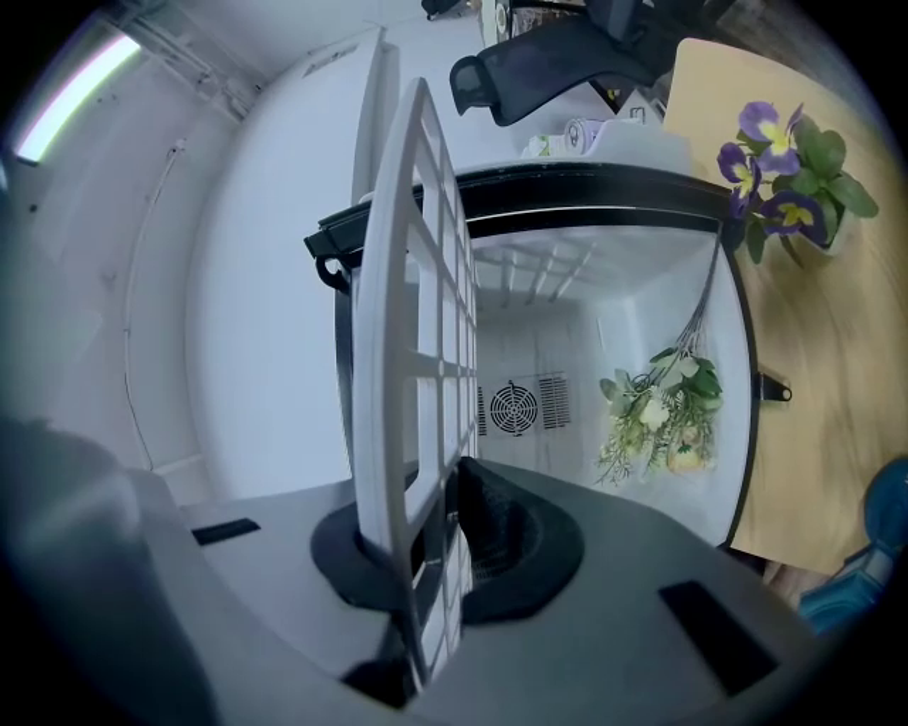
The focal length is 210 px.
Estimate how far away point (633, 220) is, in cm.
15.4
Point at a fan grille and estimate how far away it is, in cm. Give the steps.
Location: (512, 409)
Endpoints: (503, 429), (523, 389)
Apparent size = sqrt((523 - 503)**2 + (429 - 389)**2) = 45 px
Actual size ~ 8.2 cm
Depth = focal length * actual size / apparent size = 210 * 8.2 / 45 = 38.3 cm
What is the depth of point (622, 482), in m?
0.255
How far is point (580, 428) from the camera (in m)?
0.358
